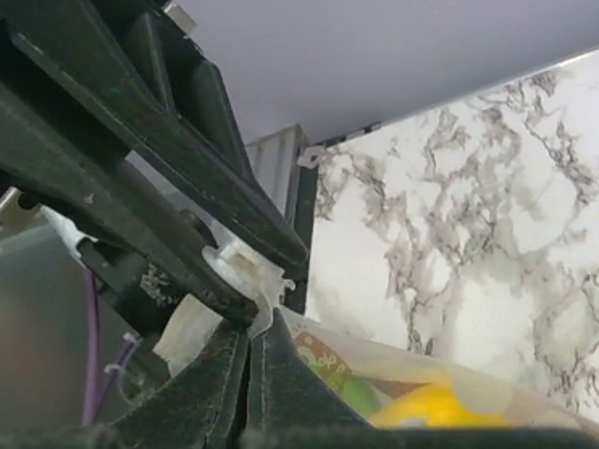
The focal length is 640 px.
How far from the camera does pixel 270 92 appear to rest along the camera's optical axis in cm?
70.6

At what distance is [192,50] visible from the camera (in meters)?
0.173

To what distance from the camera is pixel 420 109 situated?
687 mm

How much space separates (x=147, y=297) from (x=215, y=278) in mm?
320

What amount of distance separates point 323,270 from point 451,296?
12.2cm

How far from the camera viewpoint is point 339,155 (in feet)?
2.145

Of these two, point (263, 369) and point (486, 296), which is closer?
point (263, 369)

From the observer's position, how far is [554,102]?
0.555 m

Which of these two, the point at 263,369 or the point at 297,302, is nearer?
the point at 263,369

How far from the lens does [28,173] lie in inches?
4.61

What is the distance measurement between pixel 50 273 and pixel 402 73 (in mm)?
474

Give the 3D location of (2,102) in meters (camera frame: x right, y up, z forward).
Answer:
(-0.055, 0.023, 0.116)

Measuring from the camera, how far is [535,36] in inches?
24.67

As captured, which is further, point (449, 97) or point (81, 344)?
point (449, 97)

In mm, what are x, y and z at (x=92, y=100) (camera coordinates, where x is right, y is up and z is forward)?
(-39, 23, 117)

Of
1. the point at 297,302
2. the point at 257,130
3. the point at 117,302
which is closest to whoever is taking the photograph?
the point at 117,302

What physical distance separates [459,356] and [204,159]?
342mm

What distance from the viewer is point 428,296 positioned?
0.470m

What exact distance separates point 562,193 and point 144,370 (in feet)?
1.234

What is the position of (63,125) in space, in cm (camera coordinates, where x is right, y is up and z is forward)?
(-4.6, 1.9, 12.3)

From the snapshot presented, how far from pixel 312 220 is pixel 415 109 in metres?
0.189

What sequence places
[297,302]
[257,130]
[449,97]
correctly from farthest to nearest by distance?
1. [257,130]
2. [449,97]
3. [297,302]

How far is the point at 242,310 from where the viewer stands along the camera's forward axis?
127 mm
